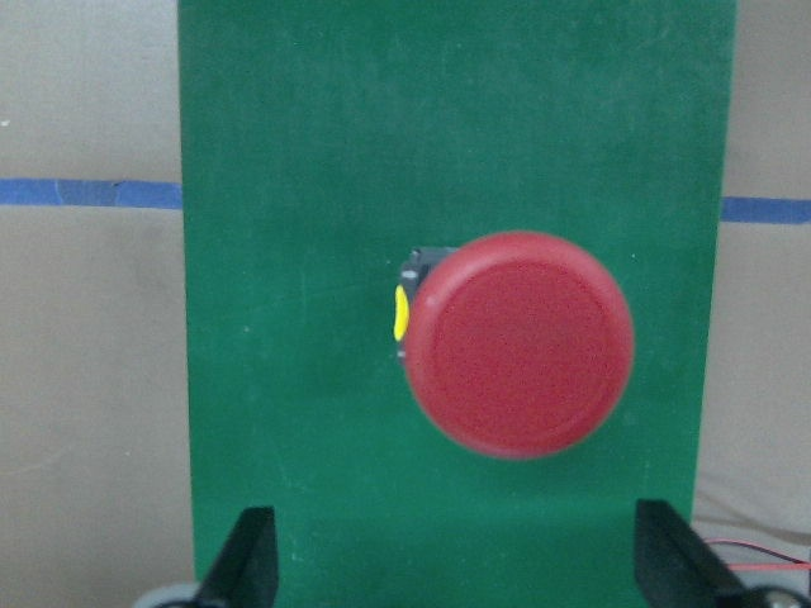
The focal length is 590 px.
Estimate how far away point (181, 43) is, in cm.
15.5
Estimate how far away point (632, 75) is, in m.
0.161
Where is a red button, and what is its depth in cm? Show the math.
Pixel: (520, 343)
Edge pixels: (405, 369), (629, 321)
Size in the image = √((629 − 405)² + (369 − 321)²) = 229 px
Real size ≈ 5.5 cm
Depth = focal length × real size / size in the image = 590 × 5.5 / 229 = 14.2 cm
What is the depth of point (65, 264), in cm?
23.3
